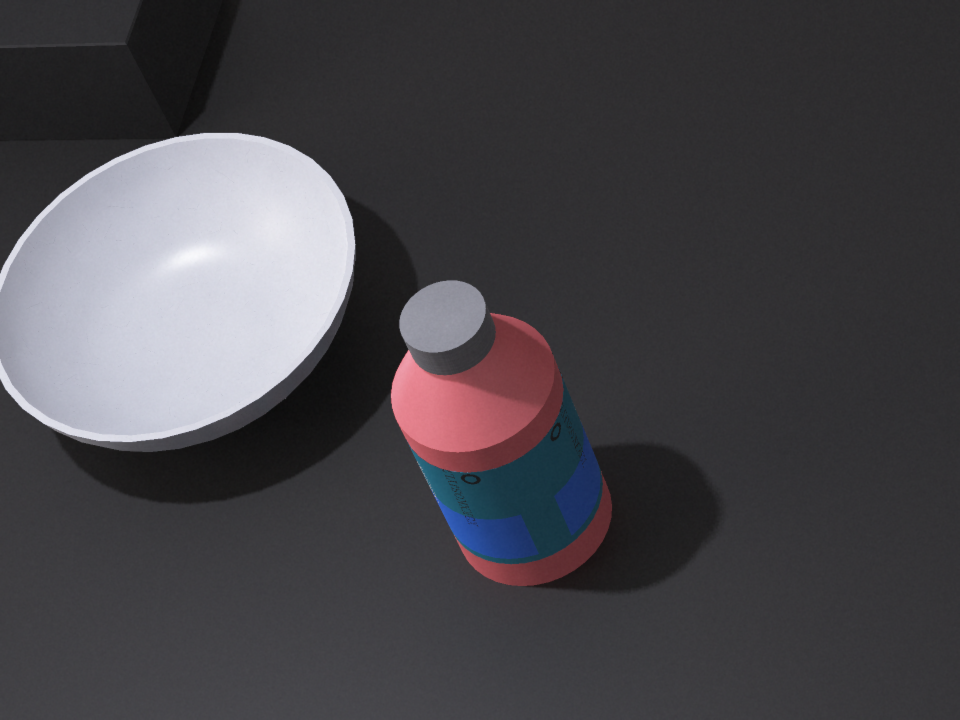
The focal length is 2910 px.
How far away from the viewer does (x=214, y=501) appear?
3.645ft

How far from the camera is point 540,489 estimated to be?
1.008 m

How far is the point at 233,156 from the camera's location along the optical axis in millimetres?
1168

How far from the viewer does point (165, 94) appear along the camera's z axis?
1222 millimetres

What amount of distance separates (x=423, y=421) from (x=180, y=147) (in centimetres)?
23.6

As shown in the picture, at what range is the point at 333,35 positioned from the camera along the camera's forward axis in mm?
1245

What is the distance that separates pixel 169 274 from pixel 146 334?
0.098ft

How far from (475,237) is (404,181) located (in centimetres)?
4.7

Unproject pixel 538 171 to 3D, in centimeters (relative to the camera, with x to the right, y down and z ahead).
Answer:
(2.3, -7.6, 116.7)

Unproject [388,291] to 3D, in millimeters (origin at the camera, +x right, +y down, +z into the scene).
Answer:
(-36, -27, 1151)

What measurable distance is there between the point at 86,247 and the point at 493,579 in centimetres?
23.9

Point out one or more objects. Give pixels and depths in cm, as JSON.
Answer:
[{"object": "bowl", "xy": [176, 292], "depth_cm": 117.5}]

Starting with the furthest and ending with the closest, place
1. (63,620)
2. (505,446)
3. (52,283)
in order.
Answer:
(52,283), (63,620), (505,446)

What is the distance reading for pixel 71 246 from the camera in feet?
3.850

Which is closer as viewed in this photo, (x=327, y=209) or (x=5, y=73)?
(x=327, y=209)

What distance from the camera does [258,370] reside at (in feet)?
3.736

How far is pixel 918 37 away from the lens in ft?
3.792

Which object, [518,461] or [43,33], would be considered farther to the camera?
[43,33]
